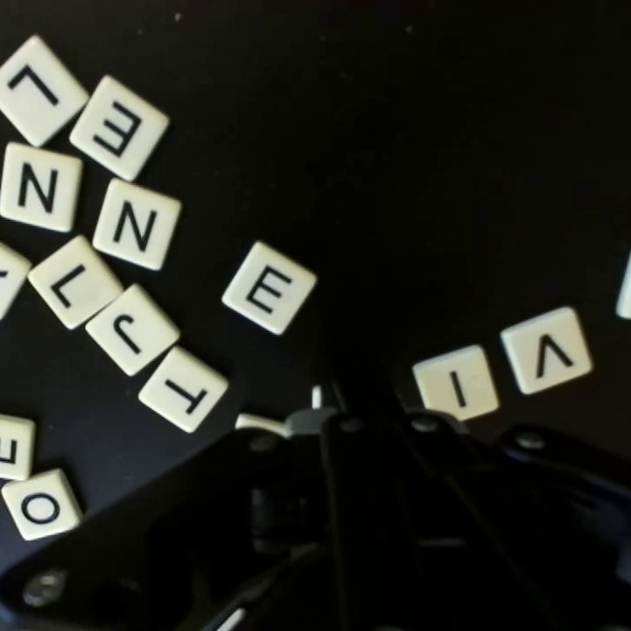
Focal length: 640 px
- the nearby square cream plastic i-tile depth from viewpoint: 17.4 centimeters
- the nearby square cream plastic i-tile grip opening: 2.0 centimeters
